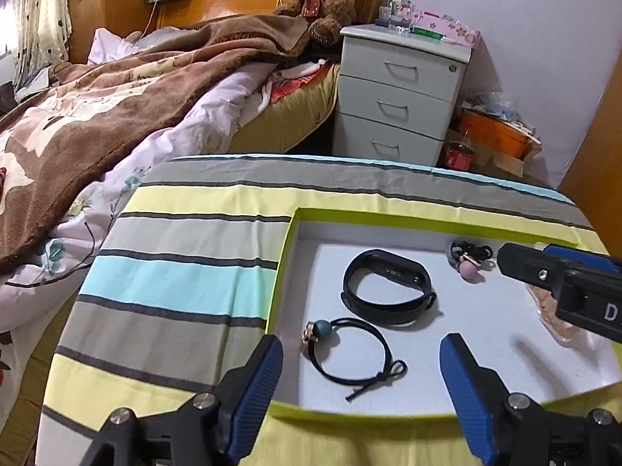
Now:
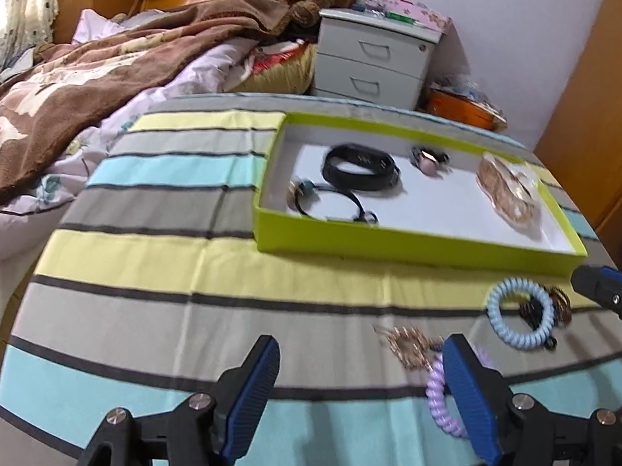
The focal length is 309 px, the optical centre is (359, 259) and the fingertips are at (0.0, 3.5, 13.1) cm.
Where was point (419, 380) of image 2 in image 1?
out of view
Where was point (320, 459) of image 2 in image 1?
out of view
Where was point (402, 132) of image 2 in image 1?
[438, 224]
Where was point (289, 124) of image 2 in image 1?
[302, 221]
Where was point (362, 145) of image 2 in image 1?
[390, 252]
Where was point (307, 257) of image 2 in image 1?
[326, 428]
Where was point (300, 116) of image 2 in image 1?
[316, 210]
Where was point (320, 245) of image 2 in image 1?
[339, 419]
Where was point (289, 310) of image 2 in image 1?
out of view
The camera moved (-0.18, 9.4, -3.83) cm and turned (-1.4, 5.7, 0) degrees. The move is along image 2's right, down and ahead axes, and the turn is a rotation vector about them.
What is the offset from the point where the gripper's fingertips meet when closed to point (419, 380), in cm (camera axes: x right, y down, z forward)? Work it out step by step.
In image 1: out of view, so can't triangulate
Depth ≈ 16.0 cm
Right of the camera ≈ 3.3 cm
Down from the camera ≈ 6.8 cm
From the fingertips = (right, down, depth) − fingertips = (3.3, 6.8, 16.0) − (0.0, 3.5, 13.1) = (3.3, 3.3, 2.9) cm
Between the fingers? no
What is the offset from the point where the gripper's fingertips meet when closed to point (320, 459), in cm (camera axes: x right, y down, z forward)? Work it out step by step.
In image 1: out of view, so can't triangulate
Depth ≈ 12.3 cm
Right of the camera ≈ -1.9 cm
Down from the camera ≈ 9.5 cm
From the fingertips = (right, down, depth) − fingertips = (-1.9, 9.5, 12.3) − (0.0, 3.5, 13.1) = (-1.9, 6.0, -0.8) cm
Between the fingers? no
